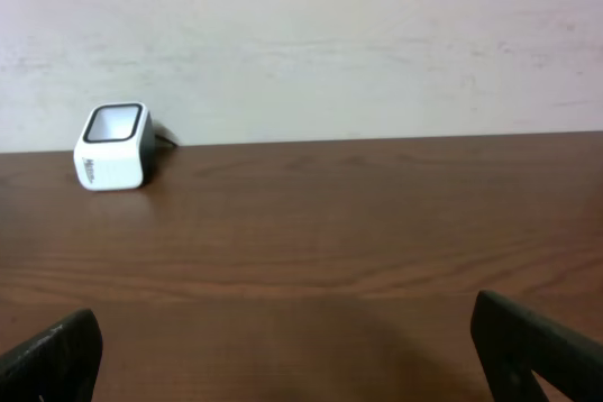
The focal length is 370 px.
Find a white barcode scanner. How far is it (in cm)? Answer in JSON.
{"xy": [113, 156], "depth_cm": 47.0}
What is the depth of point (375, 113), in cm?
58.1
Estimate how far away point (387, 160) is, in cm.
53.4
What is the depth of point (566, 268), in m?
0.33
